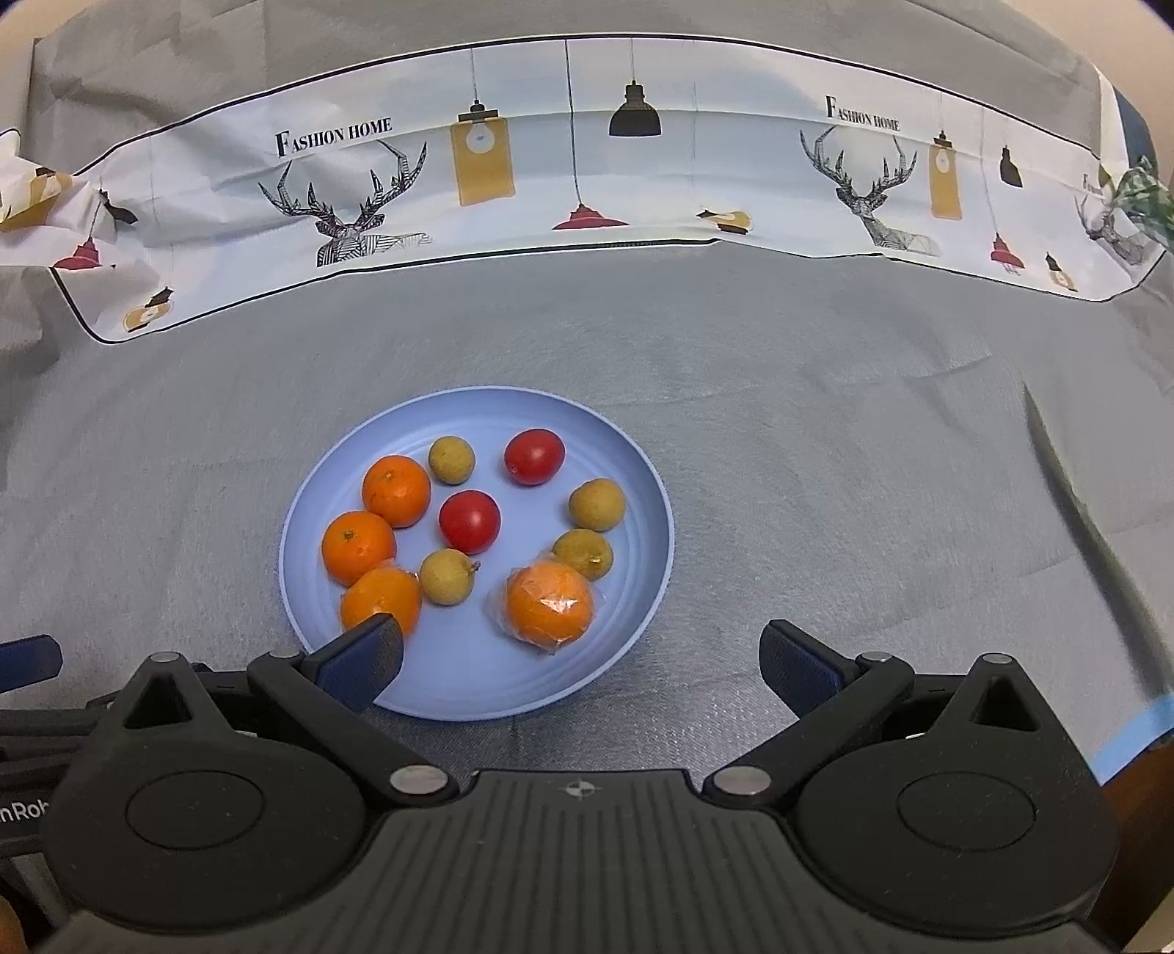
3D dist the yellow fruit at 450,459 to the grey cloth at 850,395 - 0.282 metres
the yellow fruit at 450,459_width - 0.027 metres
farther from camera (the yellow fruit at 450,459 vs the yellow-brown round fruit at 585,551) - the yellow fruit
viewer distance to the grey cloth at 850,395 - 0.365 metres
